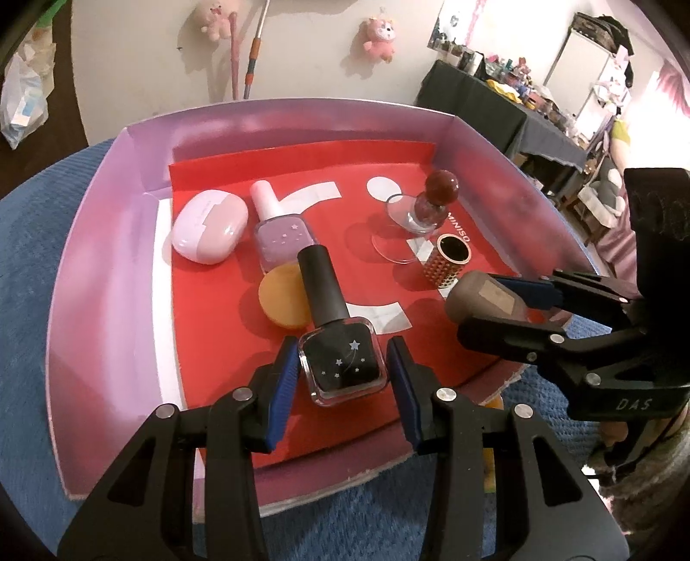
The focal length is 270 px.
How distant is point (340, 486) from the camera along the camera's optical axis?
0.234ft

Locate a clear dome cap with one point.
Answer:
(396,241)

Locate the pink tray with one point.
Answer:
(108, 259)

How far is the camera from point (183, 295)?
13.9 cm

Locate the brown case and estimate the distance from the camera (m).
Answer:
[478,297], 0.120 m

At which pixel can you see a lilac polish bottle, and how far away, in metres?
(280, 232), 0.155 metres

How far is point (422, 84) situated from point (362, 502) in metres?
1.73

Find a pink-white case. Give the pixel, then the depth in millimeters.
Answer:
[210, 226], 142 millimeters

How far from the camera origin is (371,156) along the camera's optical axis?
0.23m

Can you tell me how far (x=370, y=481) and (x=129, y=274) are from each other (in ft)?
0.62

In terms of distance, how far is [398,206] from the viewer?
21.1 cm

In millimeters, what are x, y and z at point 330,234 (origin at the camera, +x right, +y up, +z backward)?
(-9, 30, -188)

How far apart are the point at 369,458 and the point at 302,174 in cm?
20.8

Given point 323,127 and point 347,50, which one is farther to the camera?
point 347,50

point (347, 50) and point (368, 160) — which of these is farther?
point (347, 50)

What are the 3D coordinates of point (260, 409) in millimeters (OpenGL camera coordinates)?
(-25, -41, -72)

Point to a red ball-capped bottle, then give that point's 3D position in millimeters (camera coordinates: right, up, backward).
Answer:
[431,203], at (66, 53, -184)

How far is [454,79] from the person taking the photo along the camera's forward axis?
3.331 ft

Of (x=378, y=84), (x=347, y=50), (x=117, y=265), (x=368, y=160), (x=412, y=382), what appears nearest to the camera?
(x=412, y=382)

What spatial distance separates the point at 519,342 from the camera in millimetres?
97

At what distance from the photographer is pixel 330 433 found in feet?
0.37

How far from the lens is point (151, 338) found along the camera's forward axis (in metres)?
0.12

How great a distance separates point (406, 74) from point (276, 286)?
1538 mm
